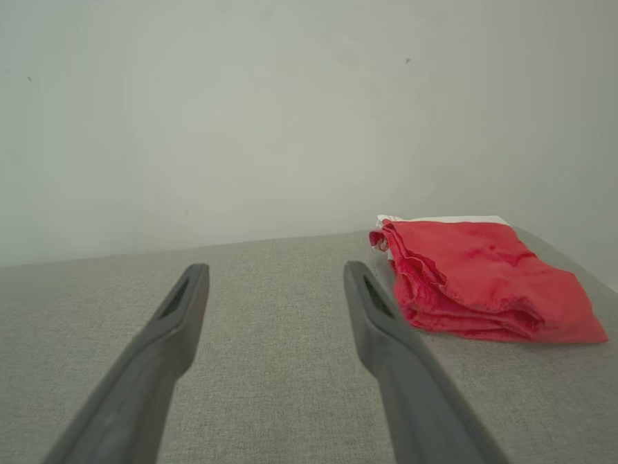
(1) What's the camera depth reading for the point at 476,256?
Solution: ~317 millimetres.
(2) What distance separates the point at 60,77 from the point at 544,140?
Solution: ~760 millimetres.
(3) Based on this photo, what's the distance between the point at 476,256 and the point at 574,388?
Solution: ~121 millimetres.
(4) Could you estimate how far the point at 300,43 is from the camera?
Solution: ~482 millimetres.
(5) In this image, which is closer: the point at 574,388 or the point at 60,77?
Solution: The point at 574,388.
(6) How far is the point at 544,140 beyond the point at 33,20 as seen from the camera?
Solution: ~120 millimetres.
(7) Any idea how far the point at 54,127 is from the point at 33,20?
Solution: ~151 millimetres.
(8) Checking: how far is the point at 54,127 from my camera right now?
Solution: ~508 millimetres.
